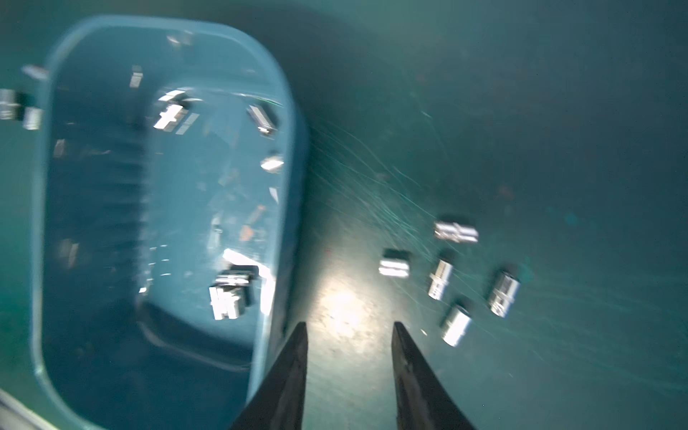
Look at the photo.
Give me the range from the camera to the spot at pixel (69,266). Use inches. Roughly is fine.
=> 7 in
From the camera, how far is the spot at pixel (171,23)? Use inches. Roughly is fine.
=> 5 in
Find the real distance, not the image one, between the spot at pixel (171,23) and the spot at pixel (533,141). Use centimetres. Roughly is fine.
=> 24 cm
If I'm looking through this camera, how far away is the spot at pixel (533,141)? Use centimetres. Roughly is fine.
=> 17 cm
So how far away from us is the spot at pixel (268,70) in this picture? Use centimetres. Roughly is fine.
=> 12 cm
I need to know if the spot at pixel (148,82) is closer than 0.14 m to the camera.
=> nope
